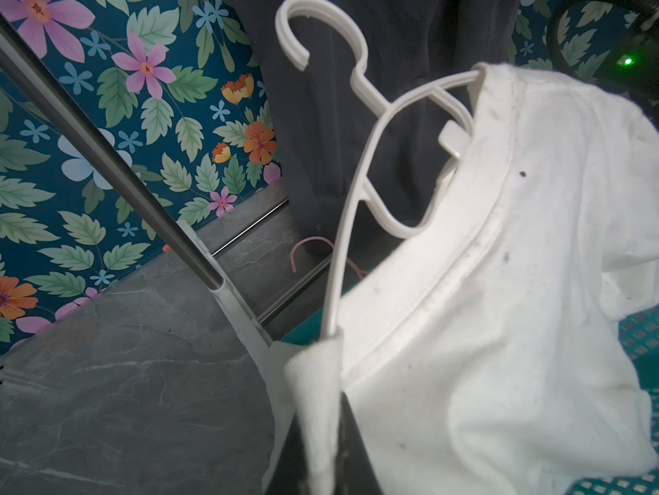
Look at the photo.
Q: How far off is pixel (485, 110) from the white t-shirt at (502, 299)?
A: 8.9 cm
Q: Find the depth of the white t-shirt at (502, 299).
A: 11.6 cm
Q: Kindly provide the distance between pixel (531, 221) and pixel (95, 54).
A: 51.9 cm
Q: What's the z-distance of pixel (95, 54) from the camera?
A: 36.3 cm
Q: How far apart are pixel (169, 343) and pixel (205, 479) in real space, point to point?
A: 18.5 cm
Q: Guess how far pixel (205, 479) is from the lens.
A: 30.8 cm
Q: Which of the two, pixel (485, 110) or pixel (563, 21), is further from the camera?
A: pixel (563, 21)
